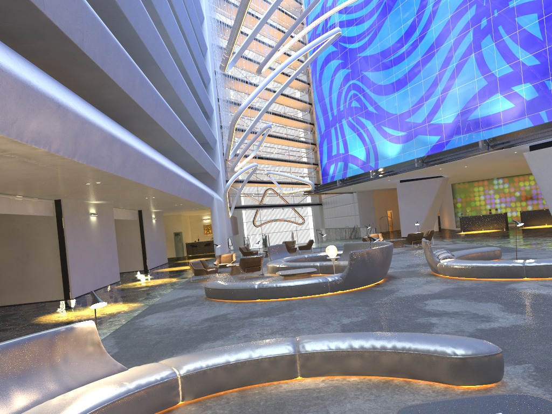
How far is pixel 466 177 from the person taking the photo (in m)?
35.2

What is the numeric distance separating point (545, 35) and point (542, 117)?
3.39 m

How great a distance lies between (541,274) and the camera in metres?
10.7

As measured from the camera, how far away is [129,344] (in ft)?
27.5

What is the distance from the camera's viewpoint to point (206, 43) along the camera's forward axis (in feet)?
130

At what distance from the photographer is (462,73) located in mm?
24846

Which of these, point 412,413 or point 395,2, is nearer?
point 412,413

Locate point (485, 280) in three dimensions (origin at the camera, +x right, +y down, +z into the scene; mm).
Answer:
(4999, 1363, 11375)

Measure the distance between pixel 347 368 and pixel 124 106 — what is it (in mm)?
15043

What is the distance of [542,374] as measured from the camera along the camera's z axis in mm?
4959

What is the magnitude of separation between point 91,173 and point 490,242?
1845 cm

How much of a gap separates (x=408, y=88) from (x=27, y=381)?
94.0 feet

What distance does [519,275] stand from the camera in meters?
10.9

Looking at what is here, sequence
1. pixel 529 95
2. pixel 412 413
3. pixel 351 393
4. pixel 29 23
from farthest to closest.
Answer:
pixel 529 95 > pixel 29 23 > pixel 351 393 > pixel 412 413

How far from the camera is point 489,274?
11.3 meters

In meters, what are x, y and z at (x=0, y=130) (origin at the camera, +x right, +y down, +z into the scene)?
(-3.81, -1.29, 6.60)

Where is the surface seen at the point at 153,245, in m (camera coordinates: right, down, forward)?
(-7.39, 1.34, 28.79)

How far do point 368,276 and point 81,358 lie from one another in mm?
8291

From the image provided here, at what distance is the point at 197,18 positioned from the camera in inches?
1329

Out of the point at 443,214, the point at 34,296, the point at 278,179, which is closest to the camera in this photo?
the point at 34,296

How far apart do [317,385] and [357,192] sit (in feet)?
140

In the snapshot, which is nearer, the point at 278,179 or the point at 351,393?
the point at 351,393

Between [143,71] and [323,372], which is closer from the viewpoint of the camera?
[323,372]
